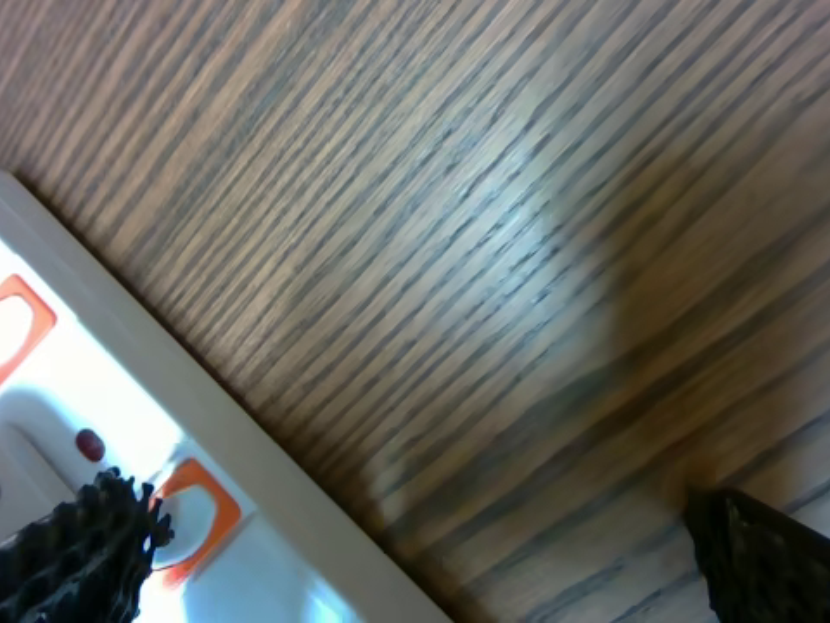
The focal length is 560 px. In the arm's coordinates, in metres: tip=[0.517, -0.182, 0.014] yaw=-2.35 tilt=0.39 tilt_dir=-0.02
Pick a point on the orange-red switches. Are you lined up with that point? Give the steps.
Orange-red switches: at (0, 333)
Going straight down, the gripper lands at: (458, 470)
Offset right in the picture ≈ -0.090 m
Offset up in the picture ≈ 0.026 m
Picture right, in the arm's axes = (cos(yaw), sin(yaw)) = (cos(-2.35), sin(-2.35)) = (-0.703, -0.711)
Picture up, in the arm's axes = (-sin(yaw), cos(yaw)) = (0.711, -0.703)
Move = offset right × picture right + offset up × picture up = -0.090 × (-0.703, -0.711) + 0.026 × (0.711, -0.703) = (0.082, 0.046) m
Goal = tip + move = (0.517, -0.182) + (0.082, 0.046) = (0.599, -0.136) m
Length of the move = √(0.082² + 0.046²) = 0.094 m
Lined up (within 0.02 m)? 0.094 ≥ 0.02, so no
